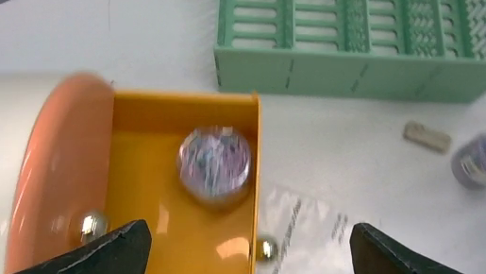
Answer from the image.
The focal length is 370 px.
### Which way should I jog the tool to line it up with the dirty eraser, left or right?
right

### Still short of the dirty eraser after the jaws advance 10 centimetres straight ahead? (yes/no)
yes

